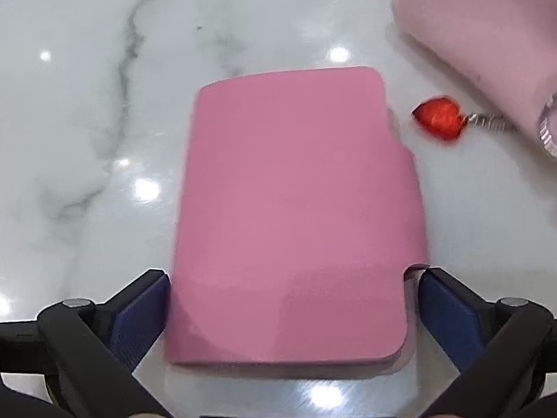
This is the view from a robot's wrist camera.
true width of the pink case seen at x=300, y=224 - 7.5cm
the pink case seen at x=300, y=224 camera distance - 14.9cm
